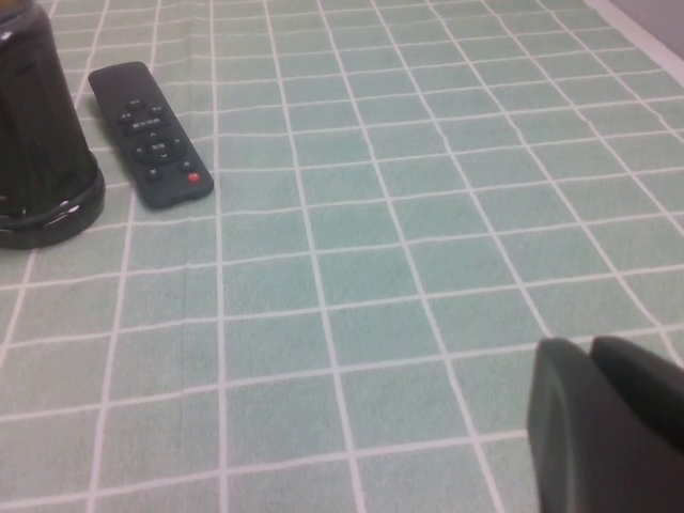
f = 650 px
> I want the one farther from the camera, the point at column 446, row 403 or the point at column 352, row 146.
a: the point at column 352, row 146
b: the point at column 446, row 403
a
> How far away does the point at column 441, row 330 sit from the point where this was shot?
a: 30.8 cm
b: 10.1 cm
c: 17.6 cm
a
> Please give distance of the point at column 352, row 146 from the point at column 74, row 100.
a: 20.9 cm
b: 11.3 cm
a
